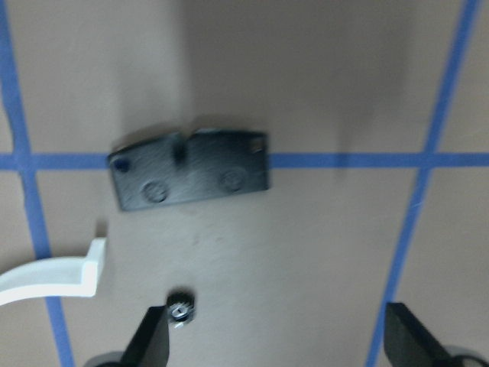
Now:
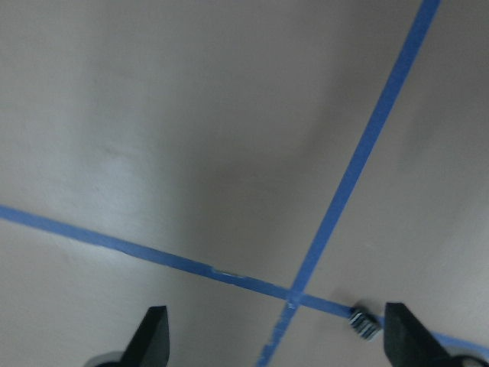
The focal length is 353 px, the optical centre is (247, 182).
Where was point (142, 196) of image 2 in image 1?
out of view
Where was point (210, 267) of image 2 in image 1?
out of view
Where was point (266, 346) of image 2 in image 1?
out of view
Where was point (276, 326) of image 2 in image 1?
out of view
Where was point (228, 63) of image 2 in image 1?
out of view
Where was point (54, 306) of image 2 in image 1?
[432, 261]
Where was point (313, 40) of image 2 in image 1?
out of view
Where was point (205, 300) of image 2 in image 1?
out of view
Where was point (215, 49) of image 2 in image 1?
out of view
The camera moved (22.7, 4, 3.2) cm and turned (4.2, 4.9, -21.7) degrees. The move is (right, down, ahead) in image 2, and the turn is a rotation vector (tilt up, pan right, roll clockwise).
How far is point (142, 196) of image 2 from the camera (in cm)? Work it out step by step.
Same point in image 1: out of view, so can't triangulate
Estimated depth ~ 23.0 cm
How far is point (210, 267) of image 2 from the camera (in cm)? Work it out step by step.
Same point in image 1: out of view, so can't triangulate
Estimated depth ~ 24.9 cm
